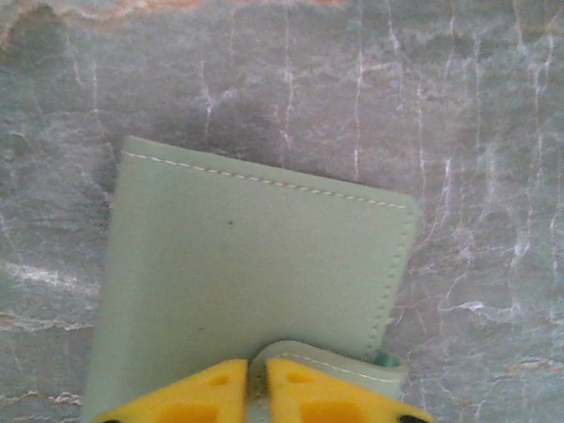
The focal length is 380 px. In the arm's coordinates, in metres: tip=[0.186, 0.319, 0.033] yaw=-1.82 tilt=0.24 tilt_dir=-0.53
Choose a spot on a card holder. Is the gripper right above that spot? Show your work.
Card holder: at (252, 265)
Spot straight below the gripper: (255, 359)
Error right in the image ≈ -0.001 m
Error up in the image ≈ 0.025 m
Image right, in the arm's axes = (cos(yaw), sin(yaw)) = (cos(-1.82), sin(-1.82)) = (-0.247, -0.969)
Image up, in the arm's axes = (-sin(yaw), cos(yaw)) = (0.969, -0.247)
Move = error right × image right + error up × image up = -0.001 × (-0.247, -0.969) + 0.025 × (0.969, -0.247) = (0.024, -0.005) m
New position = tip + move = (0.186, 0.319) + (0.024, -0.005) = (0.210, 0.314) m
Distance to move = √(0.024² + (-0.005)²) = 0.025 m
Lined up (within 0.02 m)? 0.025 ≥ 0.02, so no
